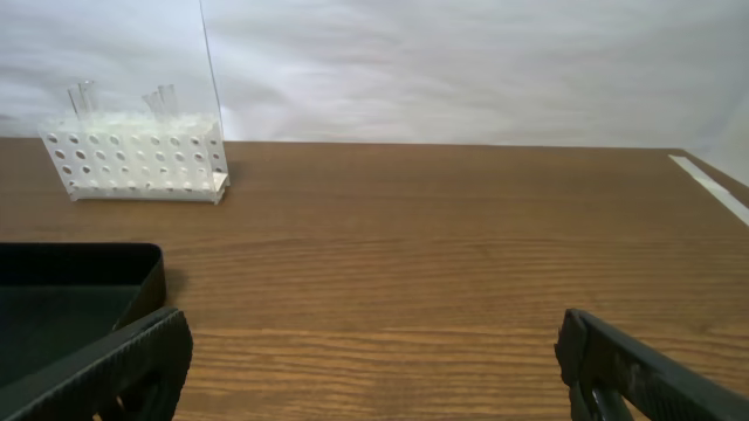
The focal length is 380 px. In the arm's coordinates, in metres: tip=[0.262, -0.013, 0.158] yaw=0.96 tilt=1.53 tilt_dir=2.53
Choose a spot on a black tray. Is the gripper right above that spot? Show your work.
Black tray: at (78, 288)
Where the gripper would land: below the picture
Error right in the picture ≈ -0.260 m
Error up in the picture ≈ 0.181 m
Picture right, in the arm's axes = (cos(yaw), sin(yaw)) = (cos(0.96), sin(0.96)) = (0.574, 0.819)
Picture up, in the arm's axes = (-sin(yaw), cos(yaw)) = (-0.819, 0.574)
Move = error right × picture right + error up × picture up = -0.260 × (0.574, 0.819) + 0.181 × (-0.819, 0.574) = (-0.297, -0.109) m
Goal = tip + move = (0.262, -0.013) + (-0.297, -0.109) = (-0.035, -0.122) m
Length of the move = √((-0.297)² + (-0.109)²) = 0.316 m
Lined up (within 0.02 m)? 0.316 ≥ 0.02, so no
